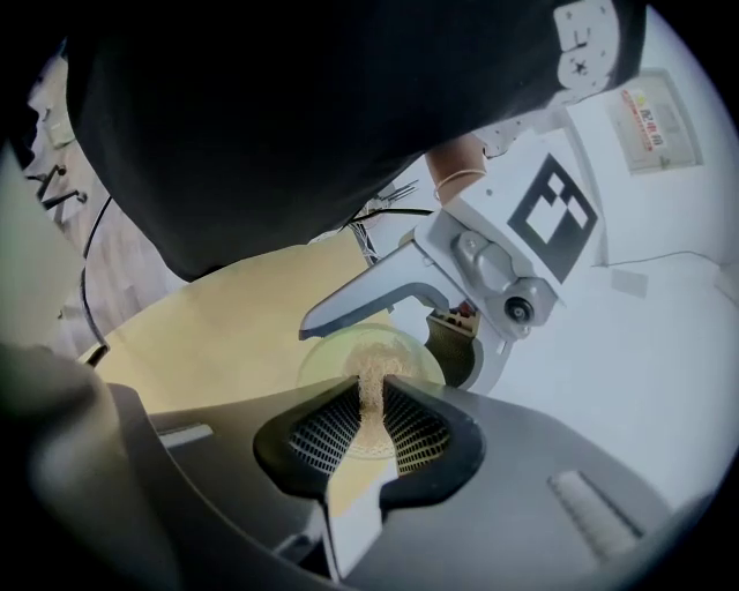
Quick one: depth of the thin beige scrubber at pixel (x=372, y=393)?
Options: 5.7cm | 10.8cm
10.8cm
Tell me the distance from the viewpoint to the spot at (x=290, y=405).
Options: 2.9cm | 6.2cm
6.2cm
How far into the scene is the spot at (x=322, y=386), counting from the camera?
Options: 5.2cm | 8.9cm
8.9cm
What's the range from the camera to the spot at (x=404, y=263)?
Options: 18.5cm | 10.0cm | 34.0cm | 62.5cm
10.0cm
depth from camera for the spot at (x=492, y=321)
Options: 98.0cm | 21.2cm | 45.6cm | 9.9cm
9.9cm
The spot at (x=468, y=357) — depth?
Options: 21.8cm | 88.6cm | 44.0cm | 10.8cm
10.8cm
What's the distance from my viewpoint to the spot at (x=353, y=293)?
Options: 5.0cm | 10.3cm | 7.1cm
10.3cm
Not the pixel distance, the real one: how far is the spot at (x=453, y=271) from the spot at (x=322, y=386)?
Options: 44.6cm | 21.1cm | 10.0cm
10.0cm
